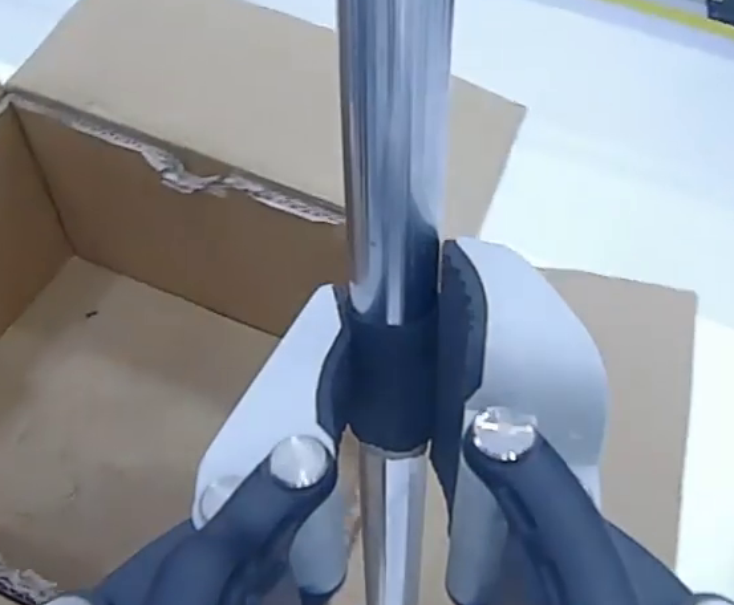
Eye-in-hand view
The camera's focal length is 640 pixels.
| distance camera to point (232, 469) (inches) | 3.5 |
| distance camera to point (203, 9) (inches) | 16.6 |
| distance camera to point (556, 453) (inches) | 3.3 |
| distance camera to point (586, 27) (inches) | 75.8 |
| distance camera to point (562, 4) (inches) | 78.5 |
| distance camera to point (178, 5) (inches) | 16.6 |
